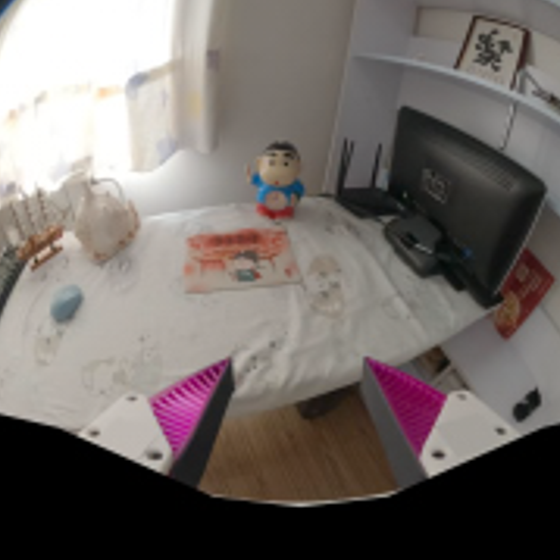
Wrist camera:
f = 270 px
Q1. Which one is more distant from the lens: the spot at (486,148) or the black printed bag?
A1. Not found.

Q2. depth of the white cloth seen at (170,342)
[meters] A rough figure will do. Digits only.
A2. 0.46

Q3. please estimate depth for the spot at (392,242)
[meters] A rough figure will do. Digits only.
A3. 0.72

Q4. Find a small doll. Give the pixel, then the depth in meters.
A4. (276,179), 0.66 m

Q5. Point to a black monitor.
A5. (461,198)

Q6. Estimate the true distance between the spot at (448,348) and the spot at (161,123). [meters] A rough figure will do. Digits only.
A6. 1.09

